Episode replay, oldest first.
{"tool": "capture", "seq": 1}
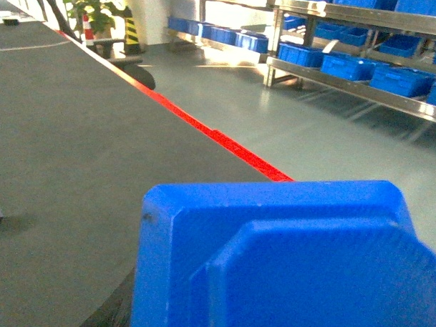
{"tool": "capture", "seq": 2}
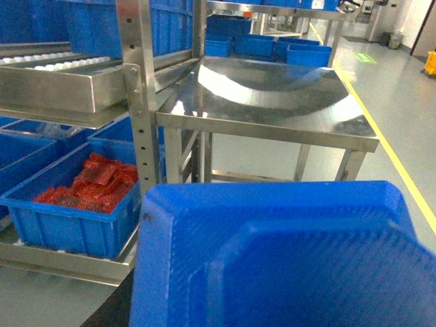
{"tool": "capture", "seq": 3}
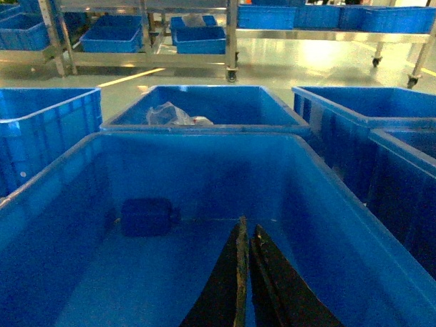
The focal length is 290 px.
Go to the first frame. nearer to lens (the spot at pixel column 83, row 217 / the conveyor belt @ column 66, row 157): the spot at pixel column 83, row 217
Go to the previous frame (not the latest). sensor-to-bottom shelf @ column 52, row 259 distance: 870 mm
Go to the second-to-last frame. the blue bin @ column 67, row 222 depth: 834 mm
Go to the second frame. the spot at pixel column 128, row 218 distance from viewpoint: 900 mm
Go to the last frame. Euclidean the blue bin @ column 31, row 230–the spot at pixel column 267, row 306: 279 mm
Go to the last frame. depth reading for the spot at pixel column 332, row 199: 285 mm
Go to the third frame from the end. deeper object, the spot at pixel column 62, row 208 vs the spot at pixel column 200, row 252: the spot at pixel column 62, row 208
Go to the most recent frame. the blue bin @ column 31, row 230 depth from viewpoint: 274 mm
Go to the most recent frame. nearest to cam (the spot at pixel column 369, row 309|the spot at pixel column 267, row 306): the spot at pixel column 267, row 306
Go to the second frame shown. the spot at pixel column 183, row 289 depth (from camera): 71 mm
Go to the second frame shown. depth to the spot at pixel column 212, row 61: 1188 mm
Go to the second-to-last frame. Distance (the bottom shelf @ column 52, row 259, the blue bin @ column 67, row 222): 141 mm
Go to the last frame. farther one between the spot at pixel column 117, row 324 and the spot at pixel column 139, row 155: the spot at pixel column 139, row 155
